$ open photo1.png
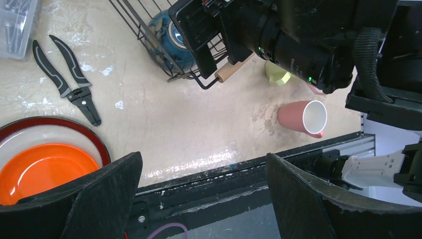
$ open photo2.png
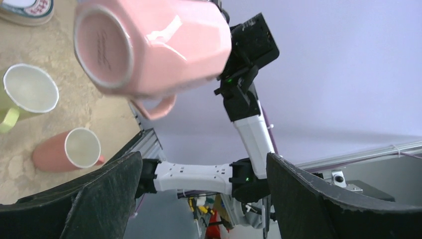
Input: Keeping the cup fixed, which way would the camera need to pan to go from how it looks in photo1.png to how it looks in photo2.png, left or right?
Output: right
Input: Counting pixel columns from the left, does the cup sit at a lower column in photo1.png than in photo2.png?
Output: no
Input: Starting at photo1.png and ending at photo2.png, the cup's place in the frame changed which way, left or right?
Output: left
